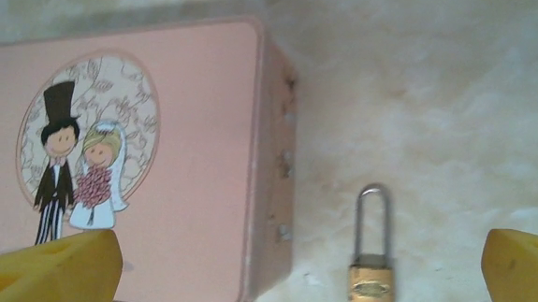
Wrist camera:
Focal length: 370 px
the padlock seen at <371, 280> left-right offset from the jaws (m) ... right 0.048
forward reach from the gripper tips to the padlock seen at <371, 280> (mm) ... 103
